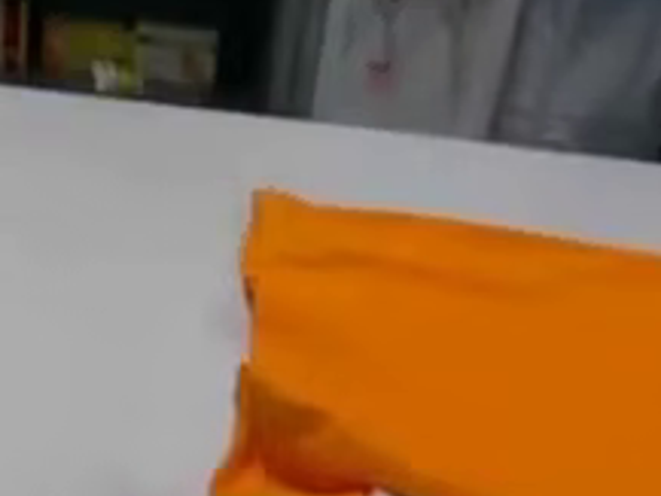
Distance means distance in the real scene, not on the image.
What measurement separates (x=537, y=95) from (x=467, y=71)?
1.448ft

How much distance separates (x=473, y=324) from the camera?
0.417m

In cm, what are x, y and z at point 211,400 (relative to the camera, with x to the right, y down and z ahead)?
(-4.1, 5.3, 33.9)

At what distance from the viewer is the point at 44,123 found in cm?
56.0

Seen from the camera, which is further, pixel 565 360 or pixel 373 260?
pixel 373 260

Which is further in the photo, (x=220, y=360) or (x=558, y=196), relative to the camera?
(x=558, y=196)

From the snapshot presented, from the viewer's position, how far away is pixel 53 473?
289 mm

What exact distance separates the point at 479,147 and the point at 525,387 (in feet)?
0.942

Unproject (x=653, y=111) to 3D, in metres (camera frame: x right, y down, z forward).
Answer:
(0.637, -0.265, 2.111)

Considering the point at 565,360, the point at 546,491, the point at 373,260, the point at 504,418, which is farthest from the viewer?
the point at 373,260

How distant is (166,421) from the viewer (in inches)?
12.73

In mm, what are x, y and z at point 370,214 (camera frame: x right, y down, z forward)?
(18, -15, 500)

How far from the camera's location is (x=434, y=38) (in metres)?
1.638

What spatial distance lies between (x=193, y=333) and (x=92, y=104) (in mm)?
268

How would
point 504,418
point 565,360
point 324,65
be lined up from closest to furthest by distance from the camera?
1. point 504,418
2. point 565,360
3. point 324,65

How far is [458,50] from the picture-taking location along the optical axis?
1.649 m

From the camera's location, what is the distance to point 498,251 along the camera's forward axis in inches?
19.09

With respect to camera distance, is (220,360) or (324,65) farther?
(324,65)

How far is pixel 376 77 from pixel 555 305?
124.0 centimetres

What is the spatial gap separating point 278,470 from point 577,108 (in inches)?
74.64

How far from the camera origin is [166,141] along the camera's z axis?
56.5 centimetres

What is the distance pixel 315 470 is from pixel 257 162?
11.02 inches

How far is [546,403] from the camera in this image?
37.0 cm
